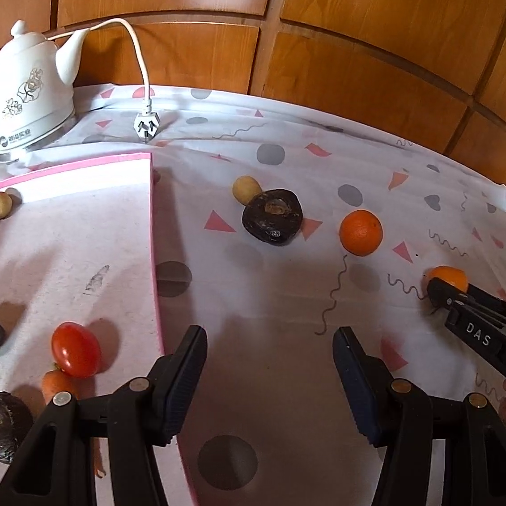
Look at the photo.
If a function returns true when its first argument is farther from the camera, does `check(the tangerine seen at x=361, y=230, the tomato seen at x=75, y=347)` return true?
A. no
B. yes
B
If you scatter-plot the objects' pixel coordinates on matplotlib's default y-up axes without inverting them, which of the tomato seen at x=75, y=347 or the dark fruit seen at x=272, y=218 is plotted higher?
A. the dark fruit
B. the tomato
B
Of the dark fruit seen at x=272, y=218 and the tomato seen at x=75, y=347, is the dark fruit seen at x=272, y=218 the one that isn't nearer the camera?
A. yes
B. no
A
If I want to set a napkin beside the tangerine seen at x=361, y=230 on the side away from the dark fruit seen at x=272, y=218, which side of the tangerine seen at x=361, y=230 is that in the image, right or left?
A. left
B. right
B
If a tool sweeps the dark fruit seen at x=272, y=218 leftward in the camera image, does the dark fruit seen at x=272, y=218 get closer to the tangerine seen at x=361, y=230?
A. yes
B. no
B
